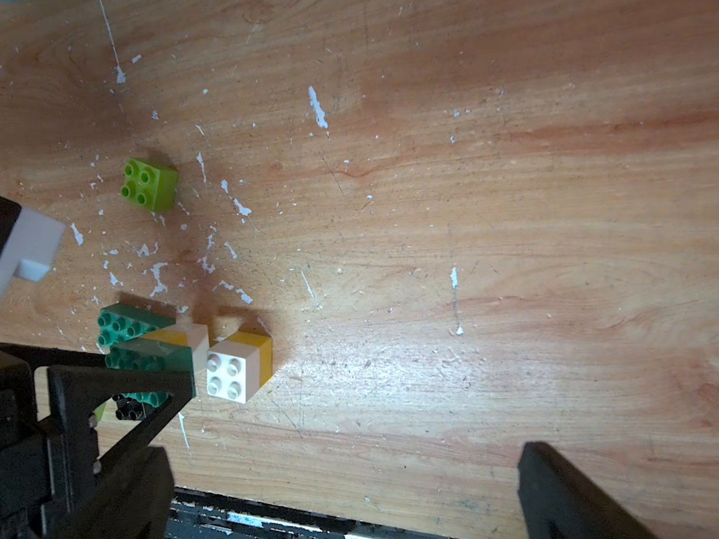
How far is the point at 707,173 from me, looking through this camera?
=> 196 mm
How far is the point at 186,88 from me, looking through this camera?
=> 268 mm
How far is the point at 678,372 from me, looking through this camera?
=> 216 mm
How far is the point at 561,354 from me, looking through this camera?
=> 231 mm
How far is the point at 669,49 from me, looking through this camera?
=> 190 mm
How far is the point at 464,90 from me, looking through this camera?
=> 218 mm
